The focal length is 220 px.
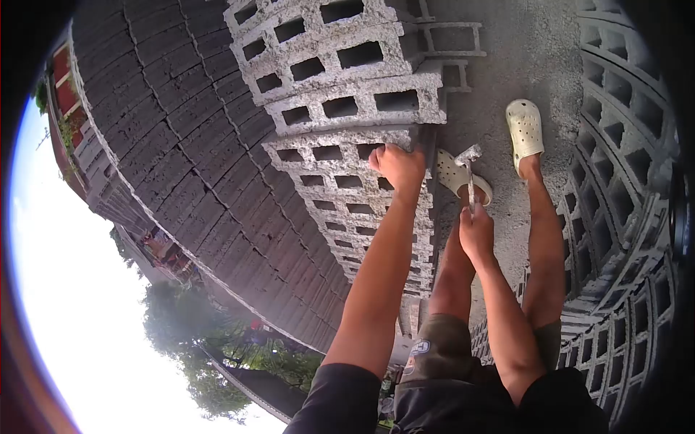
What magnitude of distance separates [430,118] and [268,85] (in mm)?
368

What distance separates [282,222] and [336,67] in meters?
0.727

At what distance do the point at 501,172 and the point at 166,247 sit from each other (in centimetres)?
1054.0

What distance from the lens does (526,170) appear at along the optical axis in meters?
0.457

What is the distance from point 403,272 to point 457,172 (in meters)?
0.456

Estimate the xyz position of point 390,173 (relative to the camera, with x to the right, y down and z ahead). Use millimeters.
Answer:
(75, -73, 401)

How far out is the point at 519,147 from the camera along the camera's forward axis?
439 mm

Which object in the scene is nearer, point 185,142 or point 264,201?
point 185,142

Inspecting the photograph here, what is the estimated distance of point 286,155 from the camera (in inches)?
21.69

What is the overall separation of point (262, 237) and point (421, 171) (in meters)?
0.697

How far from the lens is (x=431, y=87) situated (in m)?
0.309

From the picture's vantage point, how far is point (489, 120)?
50.2 centimetres

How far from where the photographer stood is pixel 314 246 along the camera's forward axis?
1190 mm

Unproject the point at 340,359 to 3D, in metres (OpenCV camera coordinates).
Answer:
(-0.010, 0.164, 0.207)

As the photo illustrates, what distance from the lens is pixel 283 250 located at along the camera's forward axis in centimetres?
97.0

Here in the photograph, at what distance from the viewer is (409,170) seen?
0.367 meters

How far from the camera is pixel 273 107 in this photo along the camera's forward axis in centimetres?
46.5

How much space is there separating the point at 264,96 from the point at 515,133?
0.644 meters

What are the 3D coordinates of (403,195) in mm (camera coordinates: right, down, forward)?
(88, -28, 351)
